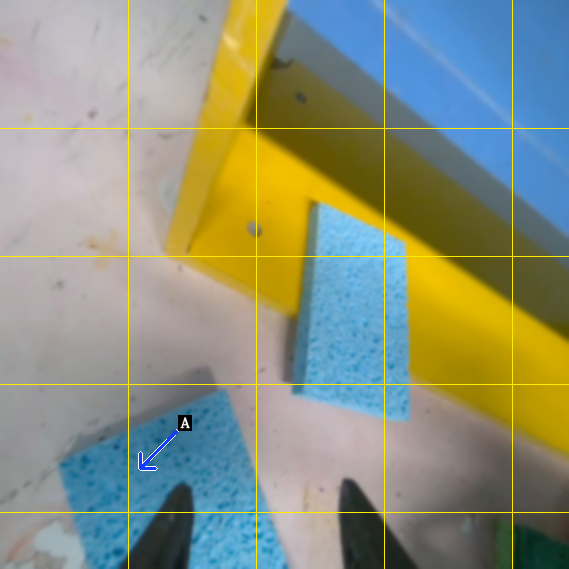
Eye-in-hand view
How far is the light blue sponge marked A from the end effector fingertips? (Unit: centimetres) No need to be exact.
7
